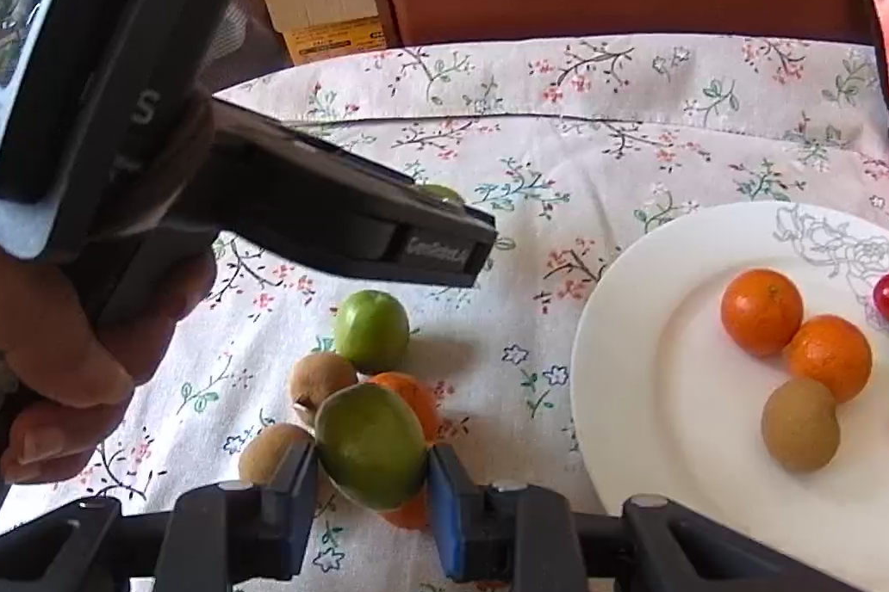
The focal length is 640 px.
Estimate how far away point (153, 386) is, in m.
0.285
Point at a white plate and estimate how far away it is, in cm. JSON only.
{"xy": [671, 397], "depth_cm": 21.2}
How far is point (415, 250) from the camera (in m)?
0.143
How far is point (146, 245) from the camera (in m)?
0.157
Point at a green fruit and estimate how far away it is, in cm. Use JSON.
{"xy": [369, 436], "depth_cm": 13.7}
